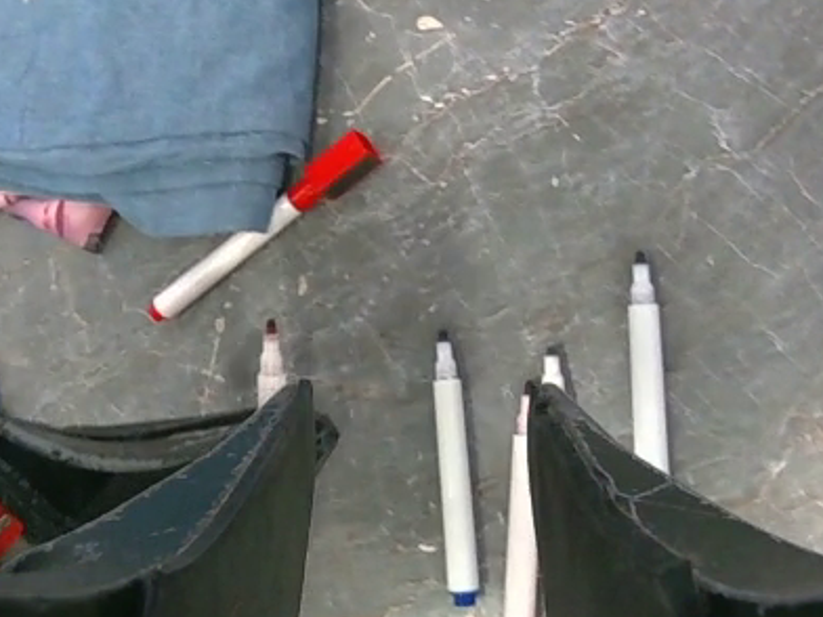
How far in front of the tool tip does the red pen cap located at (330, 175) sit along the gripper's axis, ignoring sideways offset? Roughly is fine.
13 centimetres
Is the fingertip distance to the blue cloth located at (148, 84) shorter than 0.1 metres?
no
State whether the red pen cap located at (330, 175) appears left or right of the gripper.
left
